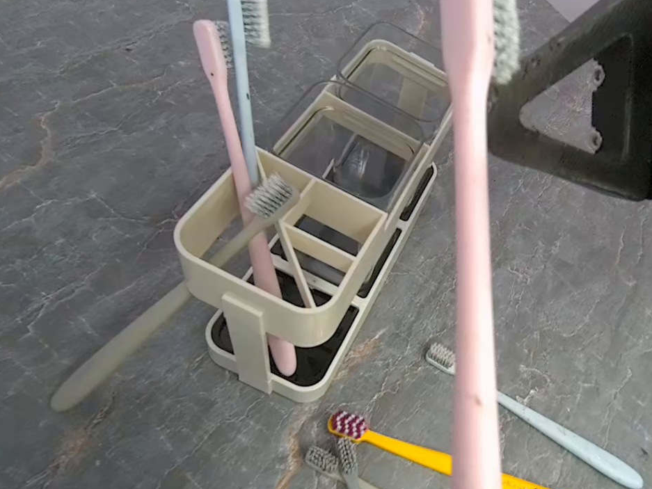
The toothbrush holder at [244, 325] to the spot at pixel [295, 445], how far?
9.2 cm
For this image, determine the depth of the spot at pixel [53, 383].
31.7 cm
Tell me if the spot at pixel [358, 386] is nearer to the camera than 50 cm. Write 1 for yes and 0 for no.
1
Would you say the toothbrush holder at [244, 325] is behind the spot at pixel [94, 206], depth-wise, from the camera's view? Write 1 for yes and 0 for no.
0
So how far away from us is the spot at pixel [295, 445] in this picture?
29.8 cm
